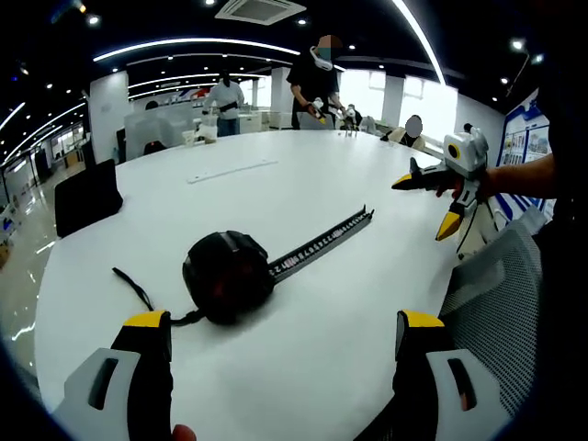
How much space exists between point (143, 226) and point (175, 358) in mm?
282

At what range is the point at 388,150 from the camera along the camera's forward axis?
1.15m

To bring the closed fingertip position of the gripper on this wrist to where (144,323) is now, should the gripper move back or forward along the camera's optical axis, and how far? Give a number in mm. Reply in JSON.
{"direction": "back", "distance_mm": 45}

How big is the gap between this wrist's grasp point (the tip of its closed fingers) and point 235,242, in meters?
0.09

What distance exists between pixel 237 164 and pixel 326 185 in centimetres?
30.8

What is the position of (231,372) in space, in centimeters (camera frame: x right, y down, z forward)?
(-5.6, 14.5, 14.4)

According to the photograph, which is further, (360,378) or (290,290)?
(290,290)

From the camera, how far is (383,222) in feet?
1.22

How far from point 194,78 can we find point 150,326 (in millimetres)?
7274

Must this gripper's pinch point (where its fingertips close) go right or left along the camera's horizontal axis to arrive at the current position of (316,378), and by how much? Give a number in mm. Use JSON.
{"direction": "right", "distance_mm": 23}

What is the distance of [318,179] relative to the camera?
21.18 inches

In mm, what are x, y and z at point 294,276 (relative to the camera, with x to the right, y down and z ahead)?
(7, 68, 253)

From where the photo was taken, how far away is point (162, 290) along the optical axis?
0.688 feet

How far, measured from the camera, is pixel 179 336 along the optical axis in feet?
0.54

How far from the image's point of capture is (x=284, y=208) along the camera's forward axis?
0.40m

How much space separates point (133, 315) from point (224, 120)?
3.01 m

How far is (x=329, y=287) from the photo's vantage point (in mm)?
239

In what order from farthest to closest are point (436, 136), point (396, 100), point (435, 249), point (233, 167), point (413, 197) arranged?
point (396, 100), point (436, 136), point (233, 167), point (413, 197), point (435, 249)

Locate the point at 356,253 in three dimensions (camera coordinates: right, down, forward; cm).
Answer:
(10.6, 4.5, 29.5)

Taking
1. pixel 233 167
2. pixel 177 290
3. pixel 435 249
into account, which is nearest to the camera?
pixel 177 290

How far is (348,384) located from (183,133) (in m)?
1.10

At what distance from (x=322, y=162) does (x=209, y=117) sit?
2.046 ft

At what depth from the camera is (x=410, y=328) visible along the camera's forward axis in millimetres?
78

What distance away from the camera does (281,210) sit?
384mm

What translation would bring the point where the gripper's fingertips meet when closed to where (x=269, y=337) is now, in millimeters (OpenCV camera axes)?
(-24, 61, 65)

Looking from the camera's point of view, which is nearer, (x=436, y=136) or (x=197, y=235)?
(x=197, y=235)

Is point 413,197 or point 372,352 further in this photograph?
point 413,197
